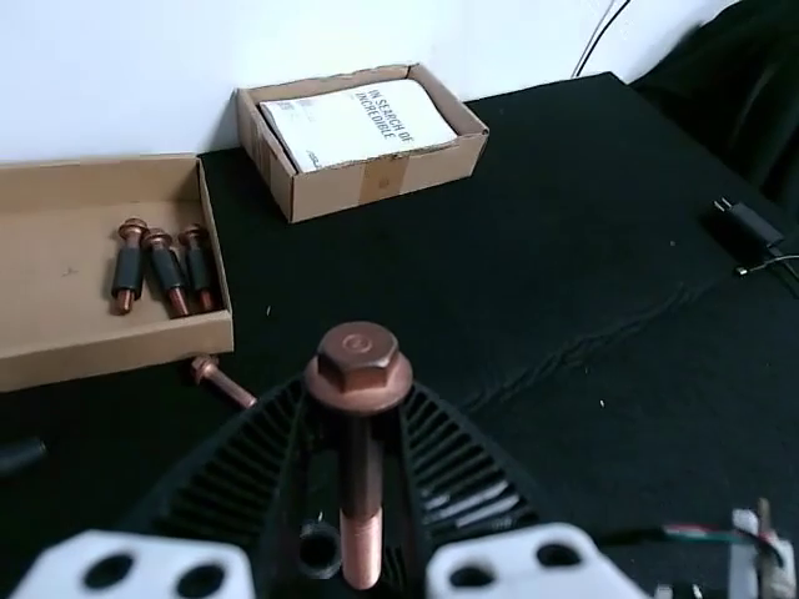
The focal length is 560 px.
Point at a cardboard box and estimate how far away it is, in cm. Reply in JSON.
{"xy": [353, 184], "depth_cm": 44.4}
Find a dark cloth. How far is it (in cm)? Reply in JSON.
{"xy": [547, 286], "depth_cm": 45.3}
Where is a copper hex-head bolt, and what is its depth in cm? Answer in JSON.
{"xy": [358, 374], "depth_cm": 10.9}
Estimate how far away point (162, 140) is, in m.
0.448
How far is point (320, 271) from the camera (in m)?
0.420
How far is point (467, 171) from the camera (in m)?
0.511
